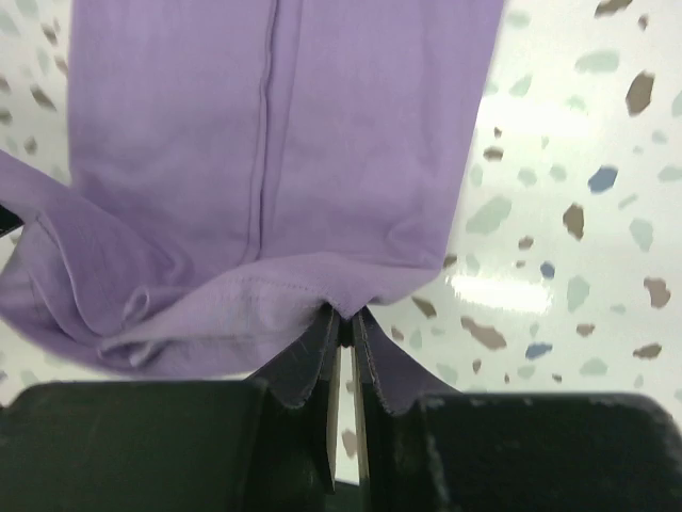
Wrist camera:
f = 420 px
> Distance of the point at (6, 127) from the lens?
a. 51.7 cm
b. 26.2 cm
b
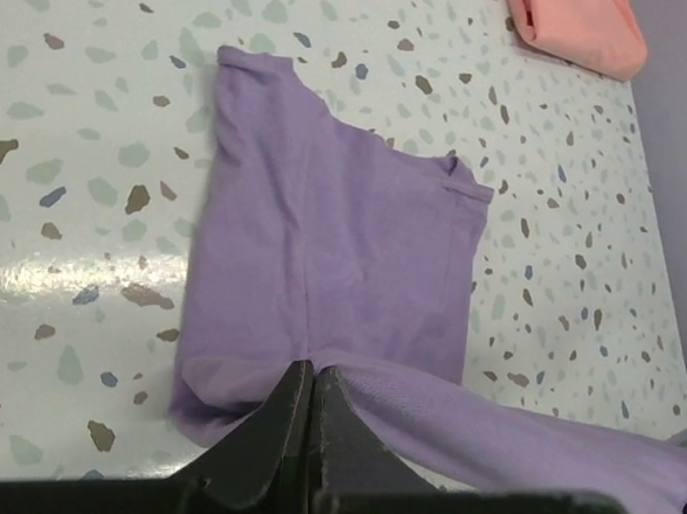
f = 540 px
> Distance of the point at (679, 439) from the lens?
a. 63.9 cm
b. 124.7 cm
a
